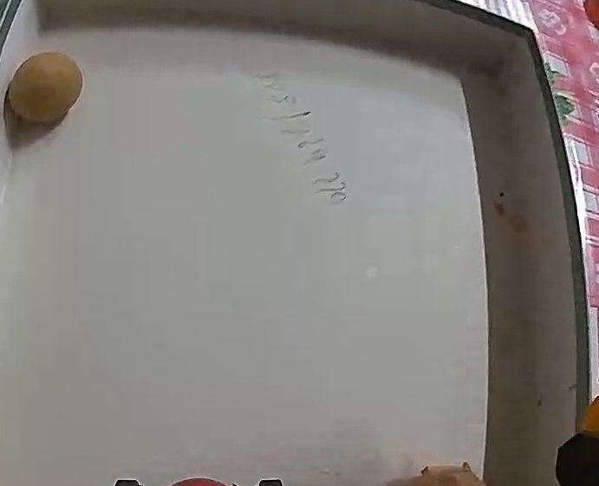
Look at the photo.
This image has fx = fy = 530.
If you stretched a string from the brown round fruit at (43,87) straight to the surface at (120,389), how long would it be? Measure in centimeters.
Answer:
10.9 centimeters
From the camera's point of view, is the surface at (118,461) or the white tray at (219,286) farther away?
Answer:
the white tray at (219,286)
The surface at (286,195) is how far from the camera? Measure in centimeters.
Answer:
19.4 centimeters
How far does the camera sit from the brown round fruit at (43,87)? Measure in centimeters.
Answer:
16.7 centimeters
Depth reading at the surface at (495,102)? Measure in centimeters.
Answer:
23.3 centimeters
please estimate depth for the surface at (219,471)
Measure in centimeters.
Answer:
15.9 centimeters
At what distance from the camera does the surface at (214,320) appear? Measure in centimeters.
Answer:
17.4 centimeters
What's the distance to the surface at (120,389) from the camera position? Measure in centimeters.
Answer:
16.0 centimeters
